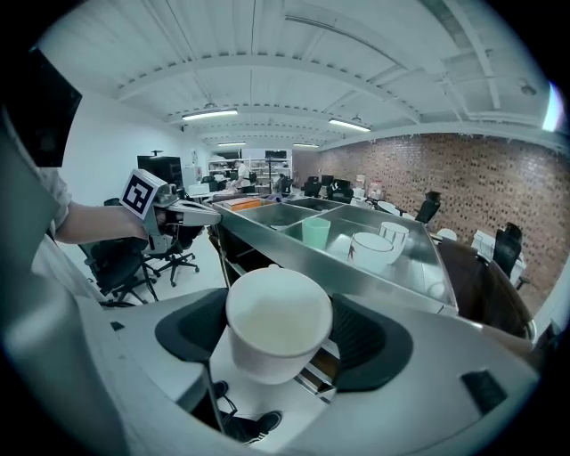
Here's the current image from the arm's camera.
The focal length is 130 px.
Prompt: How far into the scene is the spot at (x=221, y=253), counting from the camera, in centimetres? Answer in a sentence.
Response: The spot at (x=221, y=253) lies at roughly 67.7 centimetres from the camera.

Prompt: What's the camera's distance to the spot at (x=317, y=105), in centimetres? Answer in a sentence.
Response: The z-distance from the camera to the spot at (x=317, y=105) is 247.7 centimetres.

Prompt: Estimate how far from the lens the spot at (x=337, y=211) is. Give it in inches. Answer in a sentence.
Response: Along the camera's viewing axis, the spot at (x=337, y=211) is 20.7 inches out.

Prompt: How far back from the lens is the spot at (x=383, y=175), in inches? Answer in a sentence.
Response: From the lens, the spot at (x=383, y=175) is about 122.5 inches away.

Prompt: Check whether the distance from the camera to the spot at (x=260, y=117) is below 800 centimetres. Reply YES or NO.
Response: YES

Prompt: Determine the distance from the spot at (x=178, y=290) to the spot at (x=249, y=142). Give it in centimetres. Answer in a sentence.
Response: The spot at (x=249, y=142) lies at a distance from the spot at (x=178, y=290) of about 570.7 centimetres.

